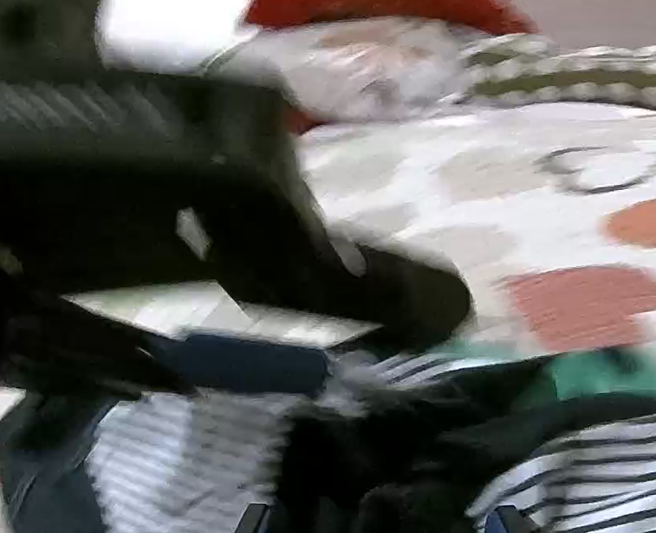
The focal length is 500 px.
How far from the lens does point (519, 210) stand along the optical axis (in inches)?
13.71

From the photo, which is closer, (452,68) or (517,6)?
(452,68)

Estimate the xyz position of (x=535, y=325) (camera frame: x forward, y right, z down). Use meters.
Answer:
(0.227, 0.100, 0.026)

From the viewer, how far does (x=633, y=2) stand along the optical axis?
153.6 centimetres

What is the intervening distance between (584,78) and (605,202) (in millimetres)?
364

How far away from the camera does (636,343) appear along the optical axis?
0.192 meters

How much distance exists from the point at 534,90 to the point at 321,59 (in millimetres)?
325

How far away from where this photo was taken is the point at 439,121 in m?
0.685

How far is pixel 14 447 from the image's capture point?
0.711 feet

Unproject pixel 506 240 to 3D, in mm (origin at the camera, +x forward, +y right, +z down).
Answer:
(311, 114, -20)

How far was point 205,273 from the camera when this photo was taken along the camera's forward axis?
0.095 metres

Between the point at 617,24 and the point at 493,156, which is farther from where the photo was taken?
the point at 617,24

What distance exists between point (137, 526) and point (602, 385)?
18.1 cm

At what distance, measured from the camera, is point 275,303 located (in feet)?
0.344

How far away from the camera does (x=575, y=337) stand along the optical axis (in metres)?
0.209

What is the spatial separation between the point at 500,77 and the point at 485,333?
538mm

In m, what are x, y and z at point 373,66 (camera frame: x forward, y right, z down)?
(0.746, 0.064, -0.321)

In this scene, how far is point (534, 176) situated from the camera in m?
0.399

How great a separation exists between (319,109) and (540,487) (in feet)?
2.461

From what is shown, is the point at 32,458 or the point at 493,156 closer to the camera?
the point at 32,458

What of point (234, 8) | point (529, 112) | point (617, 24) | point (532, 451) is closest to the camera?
point (532, 451)

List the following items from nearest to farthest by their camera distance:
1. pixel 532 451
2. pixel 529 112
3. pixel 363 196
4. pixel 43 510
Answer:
1. pixel 532 451
2. pixel 43 510
3. pixel 363 196
4. pixel 529 112

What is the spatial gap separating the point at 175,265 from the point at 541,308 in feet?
0.658
